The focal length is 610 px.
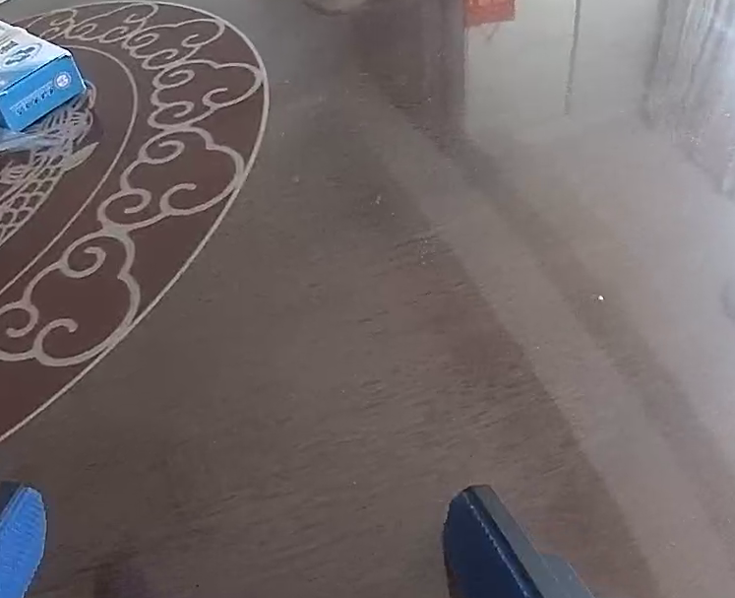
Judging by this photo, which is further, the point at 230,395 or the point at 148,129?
the point at 148,129

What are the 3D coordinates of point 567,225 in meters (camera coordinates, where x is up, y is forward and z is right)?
(0.023, 0.182, 0.063)

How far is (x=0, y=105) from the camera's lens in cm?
21.5

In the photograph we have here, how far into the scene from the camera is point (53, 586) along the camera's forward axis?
11.7 centimetres

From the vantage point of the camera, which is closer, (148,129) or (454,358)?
(454,358)

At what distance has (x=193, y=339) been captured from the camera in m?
0.16

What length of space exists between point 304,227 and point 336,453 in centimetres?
7.5

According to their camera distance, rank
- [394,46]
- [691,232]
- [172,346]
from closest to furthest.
[172,346]
[691,232]
[394,46]

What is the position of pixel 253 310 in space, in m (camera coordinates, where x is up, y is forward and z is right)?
(-0.003, 0.165, -0.031)

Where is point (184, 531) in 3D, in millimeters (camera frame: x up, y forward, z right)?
(-53, 127, -40)

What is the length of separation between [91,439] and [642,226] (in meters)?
0.18

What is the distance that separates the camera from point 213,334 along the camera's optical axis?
0.16 meters

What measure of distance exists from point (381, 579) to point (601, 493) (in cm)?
5.5

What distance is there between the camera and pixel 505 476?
0.440ft

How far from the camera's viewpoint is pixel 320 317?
0.16 m

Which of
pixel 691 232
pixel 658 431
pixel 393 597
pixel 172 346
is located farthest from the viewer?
pixel 691 232

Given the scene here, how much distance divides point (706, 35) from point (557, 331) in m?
0.23

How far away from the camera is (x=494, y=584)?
9.4 centimetres

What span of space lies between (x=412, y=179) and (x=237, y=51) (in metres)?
0.12

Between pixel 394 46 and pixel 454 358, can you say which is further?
pixel 394 46

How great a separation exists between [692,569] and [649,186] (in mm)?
126

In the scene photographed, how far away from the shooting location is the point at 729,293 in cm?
16.4

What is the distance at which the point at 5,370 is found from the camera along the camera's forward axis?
155 millimetres
